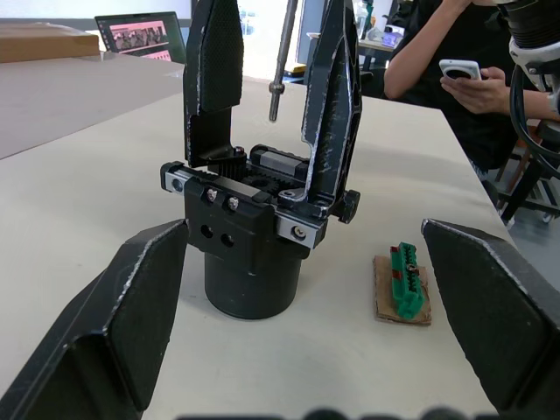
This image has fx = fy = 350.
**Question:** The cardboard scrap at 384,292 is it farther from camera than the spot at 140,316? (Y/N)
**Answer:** Y

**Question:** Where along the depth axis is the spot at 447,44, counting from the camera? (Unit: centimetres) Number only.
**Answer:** 84.5

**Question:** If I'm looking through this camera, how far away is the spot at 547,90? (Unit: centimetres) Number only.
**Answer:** 26.7

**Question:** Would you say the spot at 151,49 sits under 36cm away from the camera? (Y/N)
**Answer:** N

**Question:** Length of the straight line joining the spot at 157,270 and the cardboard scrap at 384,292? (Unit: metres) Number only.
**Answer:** 0.136

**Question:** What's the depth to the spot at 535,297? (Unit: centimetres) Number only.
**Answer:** 6.1

